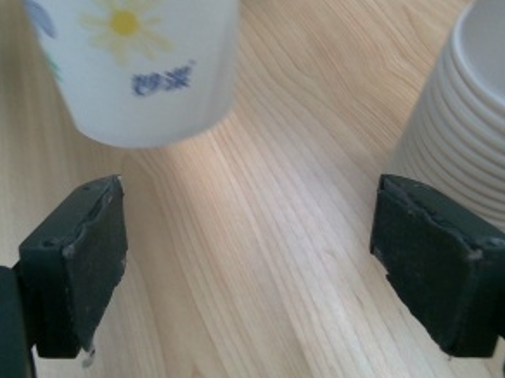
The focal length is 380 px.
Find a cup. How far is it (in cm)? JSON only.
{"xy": [137, 28], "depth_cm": 8.5}
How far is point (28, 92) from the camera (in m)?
0.273
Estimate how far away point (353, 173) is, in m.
0.207
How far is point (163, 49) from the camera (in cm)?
9.0
